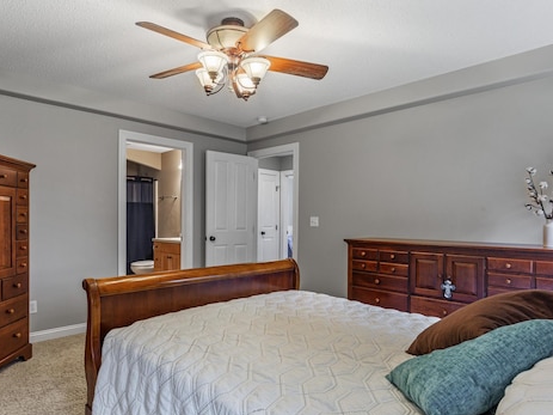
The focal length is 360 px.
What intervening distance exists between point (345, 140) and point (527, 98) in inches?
66.3

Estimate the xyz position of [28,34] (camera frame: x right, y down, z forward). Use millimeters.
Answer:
(-1737, -1208, 2465)

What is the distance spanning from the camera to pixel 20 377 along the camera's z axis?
2.53m

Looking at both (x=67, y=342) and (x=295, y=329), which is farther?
(x=67, y=342)

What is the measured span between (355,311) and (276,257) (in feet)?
15.4

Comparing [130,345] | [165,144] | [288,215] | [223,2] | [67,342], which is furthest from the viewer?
[288,215]

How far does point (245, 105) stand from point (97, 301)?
2973 millimetres

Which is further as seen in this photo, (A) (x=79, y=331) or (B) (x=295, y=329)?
(A) (x=79, y=331)

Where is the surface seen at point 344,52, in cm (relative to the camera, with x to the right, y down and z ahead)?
(51, -118, 283)

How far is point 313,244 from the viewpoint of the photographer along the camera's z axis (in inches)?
176

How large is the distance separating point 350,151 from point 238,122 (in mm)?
1615

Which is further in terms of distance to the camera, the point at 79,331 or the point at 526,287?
the point at 79,331

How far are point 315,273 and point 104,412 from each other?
314cm

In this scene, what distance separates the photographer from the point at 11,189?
8.78ft

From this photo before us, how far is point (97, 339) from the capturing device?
5.62 feet

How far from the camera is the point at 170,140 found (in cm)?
437

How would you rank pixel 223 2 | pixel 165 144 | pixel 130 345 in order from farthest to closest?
pixel 165 144 → pixel 223 2 → pixel 130 345

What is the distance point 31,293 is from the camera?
3256 mm

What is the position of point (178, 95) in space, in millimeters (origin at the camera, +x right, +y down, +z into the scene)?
(-1029, -1169, 3758)

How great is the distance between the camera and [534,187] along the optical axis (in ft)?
9.68

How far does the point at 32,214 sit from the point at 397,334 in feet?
10.8

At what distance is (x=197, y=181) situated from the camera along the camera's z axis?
468cm

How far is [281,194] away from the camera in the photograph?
6695 millimetres
